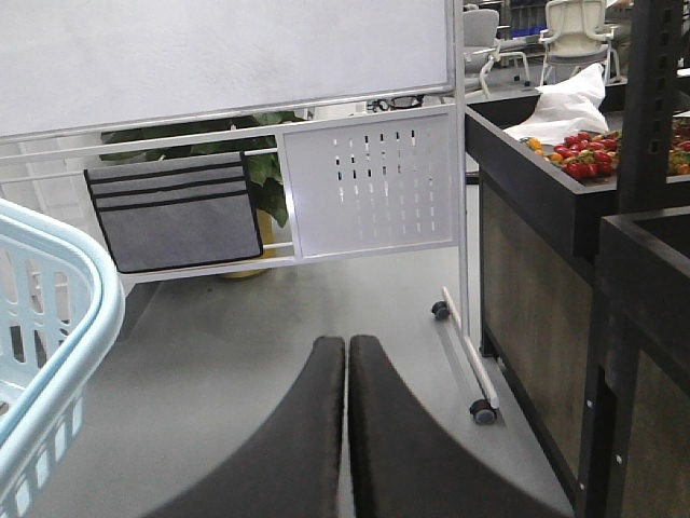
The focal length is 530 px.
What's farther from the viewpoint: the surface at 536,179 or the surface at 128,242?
surface at 128,242
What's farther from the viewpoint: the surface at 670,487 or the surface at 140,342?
surface at 140,342
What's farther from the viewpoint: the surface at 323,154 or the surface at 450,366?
surface at 450,366
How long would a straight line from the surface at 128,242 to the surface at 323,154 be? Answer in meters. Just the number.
0.57
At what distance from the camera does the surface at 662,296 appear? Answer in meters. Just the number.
0.58
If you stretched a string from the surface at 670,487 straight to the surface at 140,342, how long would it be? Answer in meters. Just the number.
1.67
